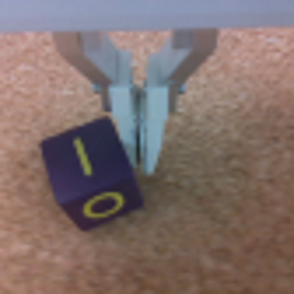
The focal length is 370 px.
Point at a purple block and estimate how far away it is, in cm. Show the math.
Location: (92, 176)
Edge pixels: (53, 190), (128, 160)
Span in pixels = sqrt((128 - 53)^2 + (190 - 160)^2) = 81 px
True span: about 3.2 cm
Depth = focal length * true span / span in pixels = 370 * 3.2 / 81 = 14.6 cm
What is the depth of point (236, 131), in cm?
21.0
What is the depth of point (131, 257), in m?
0.173
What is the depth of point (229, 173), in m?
0.195
